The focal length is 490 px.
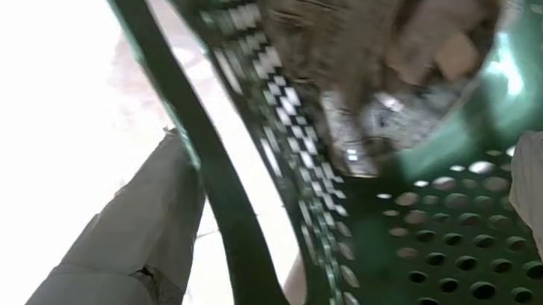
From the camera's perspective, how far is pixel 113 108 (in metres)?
0.573

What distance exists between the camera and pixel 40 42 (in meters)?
0.557

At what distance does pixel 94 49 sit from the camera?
0.555 meters

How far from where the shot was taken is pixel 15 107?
58.1 cm

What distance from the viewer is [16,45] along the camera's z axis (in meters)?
0.560

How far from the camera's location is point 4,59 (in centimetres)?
56.5

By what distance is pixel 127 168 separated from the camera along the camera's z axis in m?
0.591

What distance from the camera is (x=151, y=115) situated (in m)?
0.572

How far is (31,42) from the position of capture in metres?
0.557
